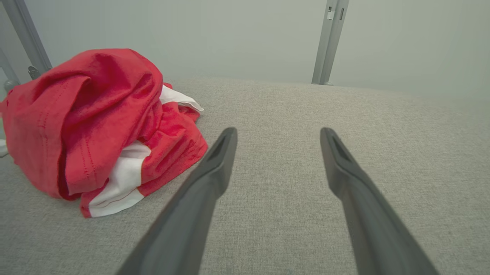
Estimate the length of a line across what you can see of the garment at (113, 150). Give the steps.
Real span ≈ 13.6 cm
Edges: (57, 66), (145, 196)
Apparent span = √((145 − 57)² + (196 − 66)²) = 157 px
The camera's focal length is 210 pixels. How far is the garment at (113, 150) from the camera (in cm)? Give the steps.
Distance = focal length × real span ÷ apparent span = 210 × 13.6 ÷ 157 = 18.2 cm
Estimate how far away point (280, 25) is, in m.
0.677
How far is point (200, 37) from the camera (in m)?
0.689
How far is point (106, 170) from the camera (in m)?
0.164
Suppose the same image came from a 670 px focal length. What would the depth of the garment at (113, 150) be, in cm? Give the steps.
Distance = focal length × real span ÷ apparent span = 670 × 13.6 ÷ 157 = 58.0 cm
